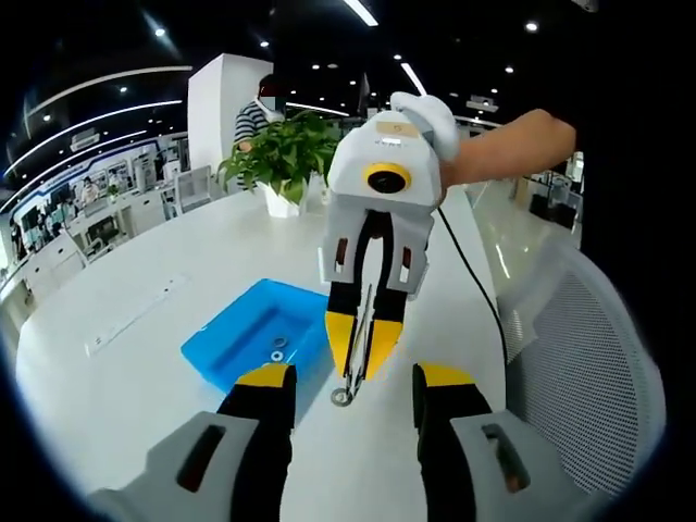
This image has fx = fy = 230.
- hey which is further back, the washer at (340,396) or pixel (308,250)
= pixel (308,250)
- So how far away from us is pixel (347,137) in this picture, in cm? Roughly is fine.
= 12
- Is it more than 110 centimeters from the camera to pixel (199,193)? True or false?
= True
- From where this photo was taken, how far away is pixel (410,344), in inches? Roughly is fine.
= 11
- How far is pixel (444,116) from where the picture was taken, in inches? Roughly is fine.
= 5
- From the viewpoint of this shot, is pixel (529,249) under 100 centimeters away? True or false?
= False
